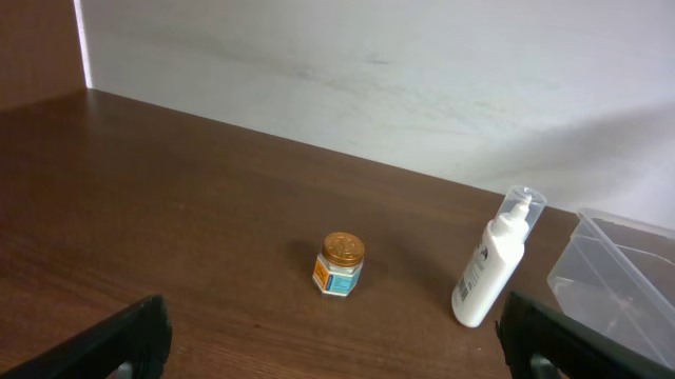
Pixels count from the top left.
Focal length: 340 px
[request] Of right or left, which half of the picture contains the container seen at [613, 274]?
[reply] right
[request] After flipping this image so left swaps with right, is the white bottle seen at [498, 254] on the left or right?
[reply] left
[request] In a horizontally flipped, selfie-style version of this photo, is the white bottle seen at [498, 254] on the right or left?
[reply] left
